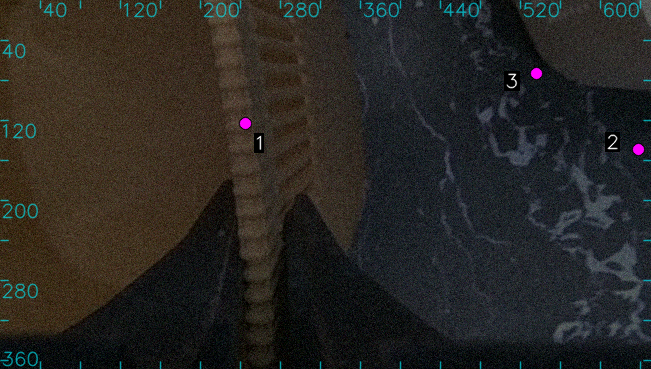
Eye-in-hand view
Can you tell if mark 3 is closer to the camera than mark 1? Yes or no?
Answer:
no
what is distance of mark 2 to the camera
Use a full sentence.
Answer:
The camera's distance to mark 2 comes out to 430 millimeters.
